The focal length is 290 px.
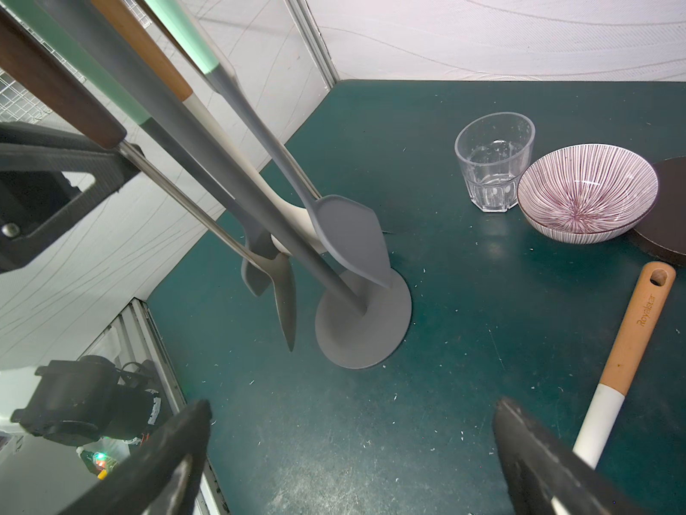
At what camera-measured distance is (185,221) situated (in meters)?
0.687

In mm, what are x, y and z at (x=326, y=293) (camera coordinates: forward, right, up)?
(439, -24, -50)

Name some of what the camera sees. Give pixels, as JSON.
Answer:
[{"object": "brown wooden handle", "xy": [28, 71]}]

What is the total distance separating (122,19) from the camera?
6.02 inches

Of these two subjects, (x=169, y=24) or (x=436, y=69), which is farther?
(x=436, y=69)

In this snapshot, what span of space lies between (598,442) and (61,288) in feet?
2.787

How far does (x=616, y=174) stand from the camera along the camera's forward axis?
0.982 feet

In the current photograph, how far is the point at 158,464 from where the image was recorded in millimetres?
73

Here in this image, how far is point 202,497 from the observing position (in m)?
0.362

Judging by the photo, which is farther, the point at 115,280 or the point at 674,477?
the point at 115,280

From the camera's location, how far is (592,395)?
0.825 feet

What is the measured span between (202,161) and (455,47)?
0.567m

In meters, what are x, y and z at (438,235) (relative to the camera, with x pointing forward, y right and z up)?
(0.407, 0.136, 0.030)

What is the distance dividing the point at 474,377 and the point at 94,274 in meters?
0.734

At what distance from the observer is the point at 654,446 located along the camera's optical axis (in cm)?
22.1

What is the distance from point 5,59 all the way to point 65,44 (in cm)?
2.8

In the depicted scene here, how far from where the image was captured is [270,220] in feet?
0.833

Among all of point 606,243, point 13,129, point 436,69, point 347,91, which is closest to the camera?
point 13,129
